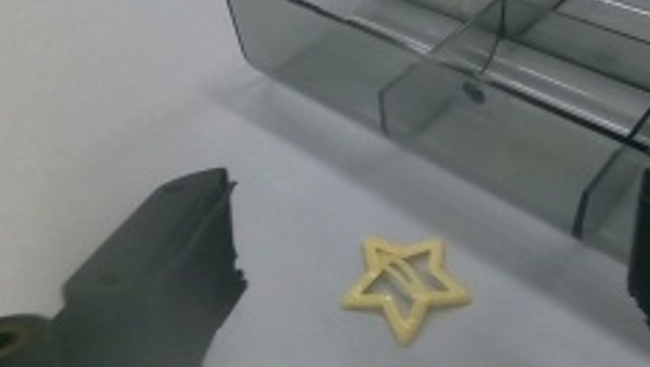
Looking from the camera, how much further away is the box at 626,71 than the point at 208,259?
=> roughly 8.5 centimetres
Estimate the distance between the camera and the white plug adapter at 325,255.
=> I can't answer that: there isn't a white plug adapter in the photo.
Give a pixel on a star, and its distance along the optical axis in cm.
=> 407,284, 14.8 centimetres
